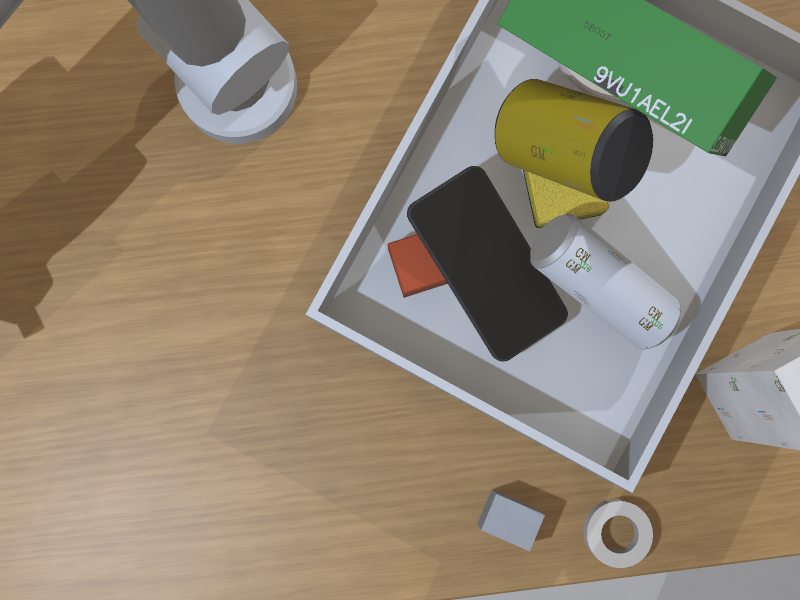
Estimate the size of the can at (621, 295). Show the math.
Real size: about 14.0 cm
Opposite edges: (540, 230), (671, 334)
Apparent size = sqrt((671 - 540)^2 + (334 - 230)^2) = 167 px
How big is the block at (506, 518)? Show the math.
Real size: about 4.8 cm
Opposite edges: (484, 509), (537, 531)
Apparent size = sqrt((537 - 484)^2 + (531 - 509)^2) = 57 px
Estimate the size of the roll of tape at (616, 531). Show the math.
Real size: about 5.9 cm
Opposite edges: (593, 508), (642, 557)
Apparent size = sqrt((642 - 593)^2 + (557 - 508)^2) = 69 px
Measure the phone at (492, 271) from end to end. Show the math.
Real size: about 15.5 cm
Opposite edges: (440, 185), (536, 341)
Apparent size = sqrt((536 - 440)^2 + (341 - 185)^2) = 183 px
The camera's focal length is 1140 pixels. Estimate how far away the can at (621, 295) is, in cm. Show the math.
Distance = focal length * real size / apparent size = 1140 * 14.0 / 167 = 95.6 cm
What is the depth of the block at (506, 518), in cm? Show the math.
Distance = focal length * real size / apparent size = 1140 * 4.8 / 57 = 96.0 cm
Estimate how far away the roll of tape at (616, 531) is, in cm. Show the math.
Distance = focal length * real size / apparent size = 1140 * 5.9 / 69 = 97.5 cm
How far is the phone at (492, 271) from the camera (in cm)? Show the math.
Distance = focal length * real size / apparent size = 1140 * 15.5 / 183 = 96.6 cm
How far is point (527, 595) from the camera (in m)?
1.674
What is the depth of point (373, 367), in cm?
100.1
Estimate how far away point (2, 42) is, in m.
1.022
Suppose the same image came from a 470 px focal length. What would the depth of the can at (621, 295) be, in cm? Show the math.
Distance = focal length * real size / apparent size = 470 * 14.0 / 167 = 39.4 cm
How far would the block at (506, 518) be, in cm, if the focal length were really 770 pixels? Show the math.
Distance = focal length * real size / apparent size = 770 * 4.8 / 57 = 64.8 cm
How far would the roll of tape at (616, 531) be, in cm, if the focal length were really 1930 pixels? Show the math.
Distance = focal length * real size / apparent size = 1930 * 5.9 / 69 = 165.0 cm
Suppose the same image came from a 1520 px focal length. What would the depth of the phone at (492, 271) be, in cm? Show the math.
Distance = focal length * real size / apparent size = 1520 * 15.5 / 183 = 128.7 cm
